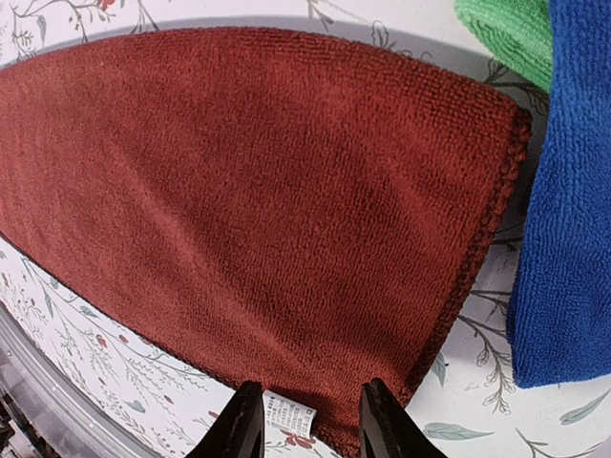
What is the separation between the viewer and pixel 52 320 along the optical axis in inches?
8.26

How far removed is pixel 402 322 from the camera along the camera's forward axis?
9.8 centimetres

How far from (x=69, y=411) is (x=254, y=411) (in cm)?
39.3

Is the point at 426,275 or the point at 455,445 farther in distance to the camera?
the point at 455,445

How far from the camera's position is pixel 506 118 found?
6.1 cm

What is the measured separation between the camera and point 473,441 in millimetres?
110

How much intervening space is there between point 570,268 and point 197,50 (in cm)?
12.3

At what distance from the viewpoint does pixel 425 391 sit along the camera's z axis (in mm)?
110

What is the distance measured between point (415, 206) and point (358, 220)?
0.70 inches

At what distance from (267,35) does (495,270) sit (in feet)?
0.323

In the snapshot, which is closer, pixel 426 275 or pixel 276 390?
pixel 426 275

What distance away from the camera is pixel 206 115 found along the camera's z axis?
0.323 ft

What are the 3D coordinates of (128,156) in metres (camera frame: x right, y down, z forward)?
(-0.072, -0.029, 0.116)

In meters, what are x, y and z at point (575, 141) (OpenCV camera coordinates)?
(0.050, -0.016, 0.045)

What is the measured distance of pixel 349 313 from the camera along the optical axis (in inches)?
4.10

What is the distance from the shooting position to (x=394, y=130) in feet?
0.256

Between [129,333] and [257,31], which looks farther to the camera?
[129,333]
